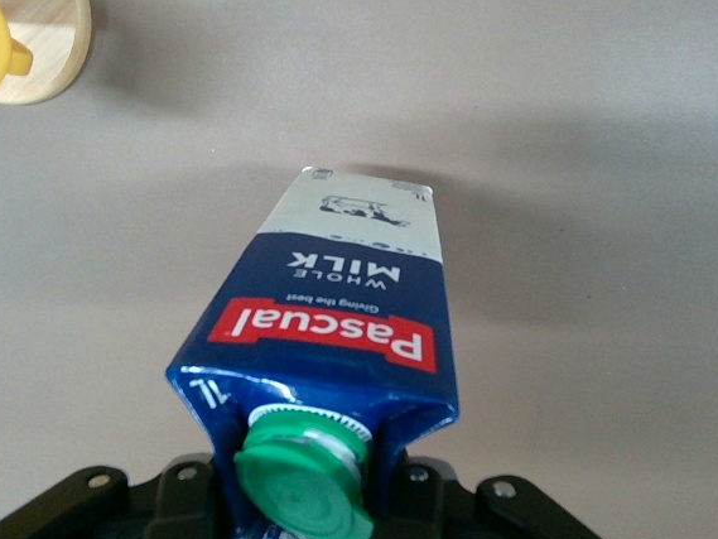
extra depth of the surface at <63, 283> over the surface at <275, 359> (cm):
29.8
the surface at <241, 242> depth (cm):
38.4
the surface at <403, 202> depth value (cm):
20.8
